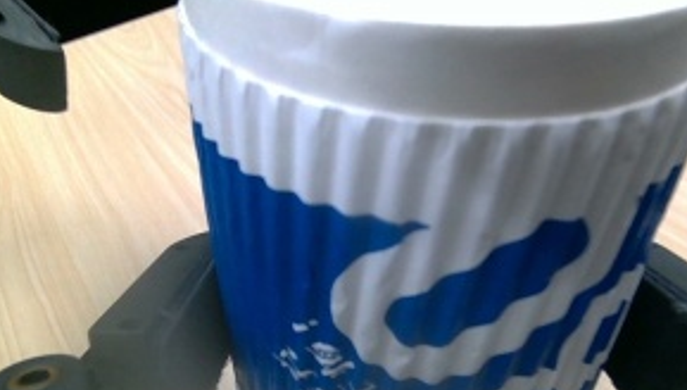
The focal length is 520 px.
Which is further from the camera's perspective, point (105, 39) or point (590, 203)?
point (105, 39)

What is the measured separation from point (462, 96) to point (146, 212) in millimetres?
363

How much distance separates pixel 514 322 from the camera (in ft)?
0.17

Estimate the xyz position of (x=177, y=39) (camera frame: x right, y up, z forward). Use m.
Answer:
(-0.169, 0.158, 0.542)

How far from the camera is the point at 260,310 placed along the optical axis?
0.195 feet

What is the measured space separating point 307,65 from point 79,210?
0.38m

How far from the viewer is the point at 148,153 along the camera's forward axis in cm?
41.8

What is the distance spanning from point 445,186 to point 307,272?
0.055ft

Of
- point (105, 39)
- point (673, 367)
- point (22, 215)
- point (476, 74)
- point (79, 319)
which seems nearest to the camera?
point (476, 74)

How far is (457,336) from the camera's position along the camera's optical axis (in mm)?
51

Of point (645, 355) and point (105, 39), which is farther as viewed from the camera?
point (105, 39)

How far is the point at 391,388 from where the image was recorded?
0.06 metres

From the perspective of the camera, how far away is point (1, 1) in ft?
0.33

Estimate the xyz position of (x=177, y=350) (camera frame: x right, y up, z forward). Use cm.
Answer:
(-2.0, -1.9, 6.1)

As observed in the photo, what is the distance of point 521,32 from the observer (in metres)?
0.04

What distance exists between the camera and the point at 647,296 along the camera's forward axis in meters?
0.07

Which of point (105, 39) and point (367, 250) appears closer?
point (367, 250)

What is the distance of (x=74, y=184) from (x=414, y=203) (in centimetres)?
41.0

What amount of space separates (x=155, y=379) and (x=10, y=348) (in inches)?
11.99

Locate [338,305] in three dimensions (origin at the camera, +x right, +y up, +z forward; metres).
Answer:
(0.000, -0.011, 0.052)

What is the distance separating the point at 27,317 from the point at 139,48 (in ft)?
1.02

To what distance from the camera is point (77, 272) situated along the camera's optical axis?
1.103 ft

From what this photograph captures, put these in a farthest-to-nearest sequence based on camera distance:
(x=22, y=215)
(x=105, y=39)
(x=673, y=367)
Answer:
1. (x=105, y=39)
2. (x=22, y=215)
3. (x=673, y=367)
